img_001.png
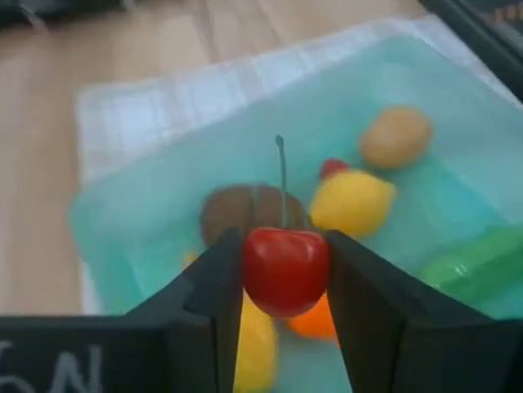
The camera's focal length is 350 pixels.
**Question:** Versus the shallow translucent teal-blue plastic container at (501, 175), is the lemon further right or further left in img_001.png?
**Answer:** left

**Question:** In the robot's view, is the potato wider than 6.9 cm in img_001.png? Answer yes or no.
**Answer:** no

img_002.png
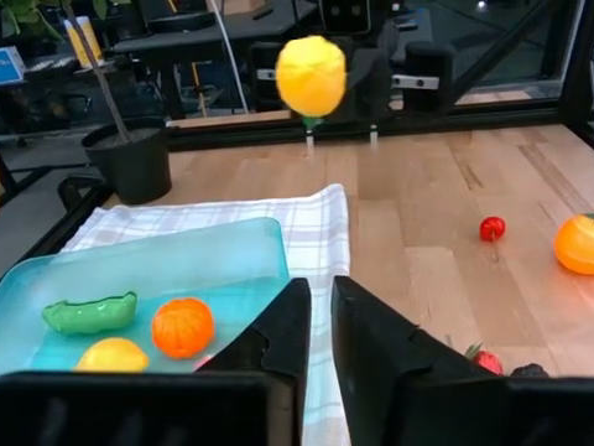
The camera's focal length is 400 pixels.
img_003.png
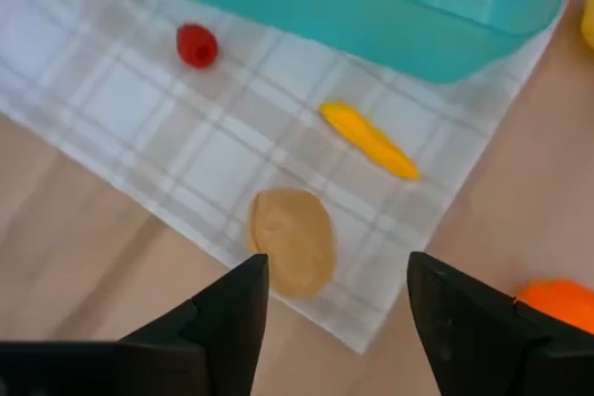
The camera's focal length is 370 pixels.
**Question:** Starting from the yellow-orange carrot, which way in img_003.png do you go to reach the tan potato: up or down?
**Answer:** down

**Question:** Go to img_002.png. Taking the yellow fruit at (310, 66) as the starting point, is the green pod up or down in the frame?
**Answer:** down

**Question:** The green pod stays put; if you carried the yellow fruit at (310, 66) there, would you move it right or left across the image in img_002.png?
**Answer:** left

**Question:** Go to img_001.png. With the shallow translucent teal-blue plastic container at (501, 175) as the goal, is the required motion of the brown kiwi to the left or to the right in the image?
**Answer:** right

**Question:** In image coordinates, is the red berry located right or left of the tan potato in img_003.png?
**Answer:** left

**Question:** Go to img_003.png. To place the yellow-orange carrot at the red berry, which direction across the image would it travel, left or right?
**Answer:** left

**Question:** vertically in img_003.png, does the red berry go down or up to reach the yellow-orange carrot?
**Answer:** down

